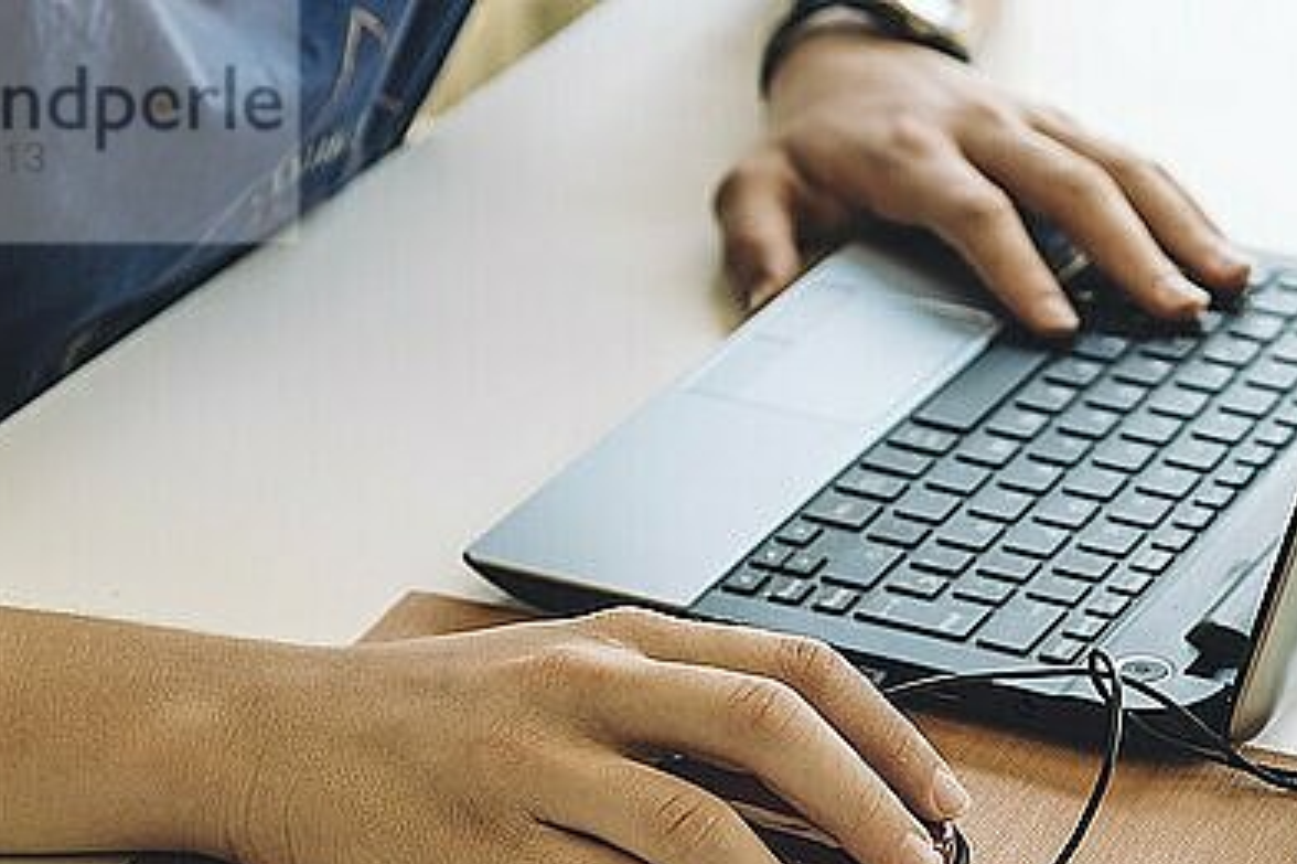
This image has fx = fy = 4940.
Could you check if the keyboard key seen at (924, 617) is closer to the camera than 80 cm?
no
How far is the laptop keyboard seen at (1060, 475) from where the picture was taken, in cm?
131.3
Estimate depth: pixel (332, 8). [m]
1.477
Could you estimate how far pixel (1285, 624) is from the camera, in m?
1.186
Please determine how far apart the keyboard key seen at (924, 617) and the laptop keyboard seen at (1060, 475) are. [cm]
8.8
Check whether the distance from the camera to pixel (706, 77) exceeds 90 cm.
yes
